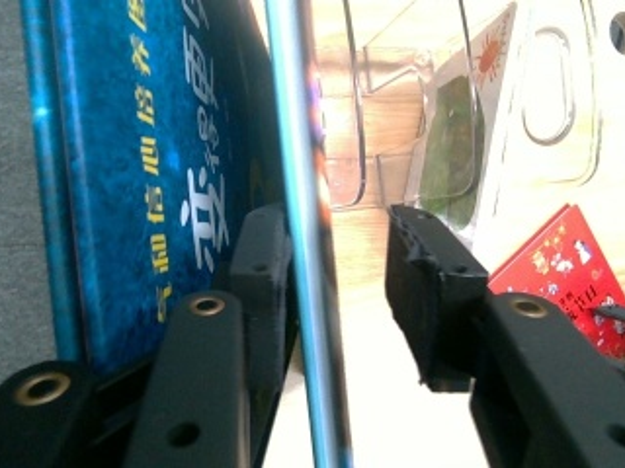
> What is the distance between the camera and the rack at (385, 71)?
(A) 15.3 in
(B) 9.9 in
(A) 15.3 in
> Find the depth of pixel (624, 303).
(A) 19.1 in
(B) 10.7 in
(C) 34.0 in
(A) 19.1 in
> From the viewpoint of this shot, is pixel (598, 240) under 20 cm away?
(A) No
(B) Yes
(A) No
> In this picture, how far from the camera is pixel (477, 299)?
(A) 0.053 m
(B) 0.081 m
(B) 0.081 m
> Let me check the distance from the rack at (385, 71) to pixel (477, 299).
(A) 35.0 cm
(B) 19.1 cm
(A) 35.0 cm
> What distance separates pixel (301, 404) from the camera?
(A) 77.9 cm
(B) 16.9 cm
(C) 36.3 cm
(C) 36.3 cm
